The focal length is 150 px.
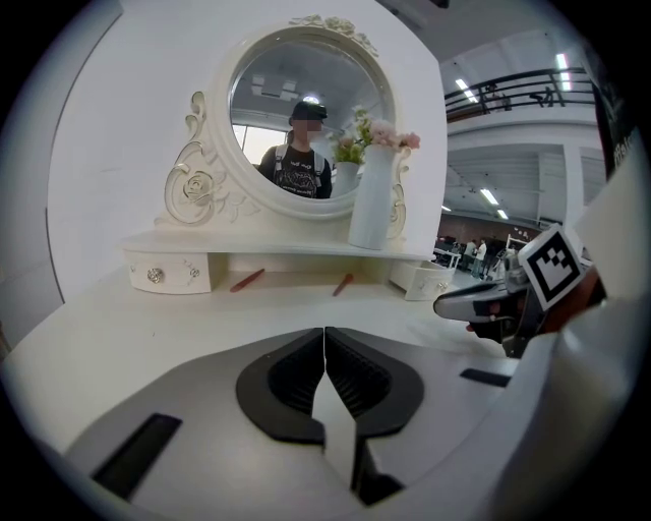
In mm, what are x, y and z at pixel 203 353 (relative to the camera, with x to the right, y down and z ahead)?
(-131, 105, 125)

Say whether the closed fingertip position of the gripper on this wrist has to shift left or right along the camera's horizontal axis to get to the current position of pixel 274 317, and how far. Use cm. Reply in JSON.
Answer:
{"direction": "left", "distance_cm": 8.1}

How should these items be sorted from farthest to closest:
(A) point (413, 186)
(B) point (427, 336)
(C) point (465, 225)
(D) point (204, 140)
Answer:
(C) point (465, 225) > (A) point (413, 186) > (D) point (204, 140) > (B) point (427, 336)

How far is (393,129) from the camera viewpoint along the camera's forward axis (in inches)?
10.35

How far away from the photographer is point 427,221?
557 millimetres

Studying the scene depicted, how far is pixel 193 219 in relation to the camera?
0.878ft

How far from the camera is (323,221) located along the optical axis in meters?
0.38

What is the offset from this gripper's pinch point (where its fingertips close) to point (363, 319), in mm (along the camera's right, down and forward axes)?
(57, 47, 127)

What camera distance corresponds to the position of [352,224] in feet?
1.14

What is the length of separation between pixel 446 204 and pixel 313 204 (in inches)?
227.55

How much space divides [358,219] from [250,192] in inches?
9.63

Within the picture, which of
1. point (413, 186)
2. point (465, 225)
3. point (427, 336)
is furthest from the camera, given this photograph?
point (465, 225)

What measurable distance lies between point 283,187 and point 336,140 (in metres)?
0.25

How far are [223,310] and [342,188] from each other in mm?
399

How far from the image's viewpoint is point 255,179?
29.1cm

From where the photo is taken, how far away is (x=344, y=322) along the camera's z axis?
0.23 m

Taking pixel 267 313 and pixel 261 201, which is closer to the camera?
pixel 267 313

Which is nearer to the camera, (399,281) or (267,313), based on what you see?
(267,313)

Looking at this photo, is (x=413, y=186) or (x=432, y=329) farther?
(x=413, y=186)

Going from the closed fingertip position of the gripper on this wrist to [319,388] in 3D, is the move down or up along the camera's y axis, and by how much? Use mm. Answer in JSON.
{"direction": "down", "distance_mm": 72}

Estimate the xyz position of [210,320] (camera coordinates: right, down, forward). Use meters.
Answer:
(-0.158, 0.086, 0.175)

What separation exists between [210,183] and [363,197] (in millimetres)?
333

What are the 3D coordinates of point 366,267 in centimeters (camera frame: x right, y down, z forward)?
(12.4, 2.7, 43.6)

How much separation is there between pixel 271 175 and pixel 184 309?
31.5 centimetres

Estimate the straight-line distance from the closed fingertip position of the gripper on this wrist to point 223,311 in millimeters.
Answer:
183

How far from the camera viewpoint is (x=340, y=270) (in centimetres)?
42.6

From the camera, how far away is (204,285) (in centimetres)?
22.2
